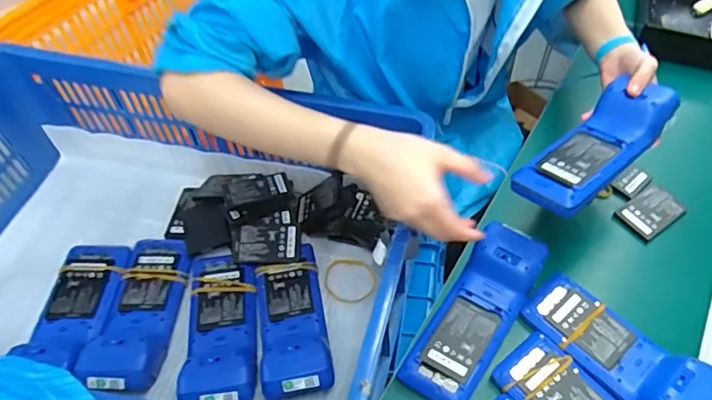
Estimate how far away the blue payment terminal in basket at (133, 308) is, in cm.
66.5
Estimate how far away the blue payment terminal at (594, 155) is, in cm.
59.5
